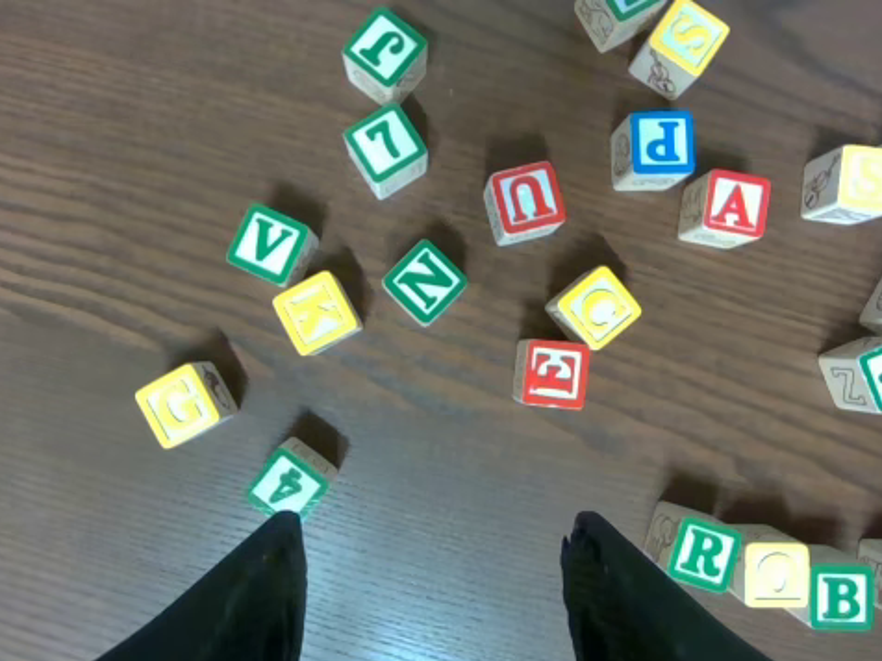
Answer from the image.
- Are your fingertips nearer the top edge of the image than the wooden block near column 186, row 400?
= no
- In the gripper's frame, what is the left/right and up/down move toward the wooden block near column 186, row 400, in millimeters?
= left by 111, down by 76
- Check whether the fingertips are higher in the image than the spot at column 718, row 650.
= yes
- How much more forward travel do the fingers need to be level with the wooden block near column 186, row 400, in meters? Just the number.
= 0.162
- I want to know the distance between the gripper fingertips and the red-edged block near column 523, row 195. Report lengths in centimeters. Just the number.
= 21.4
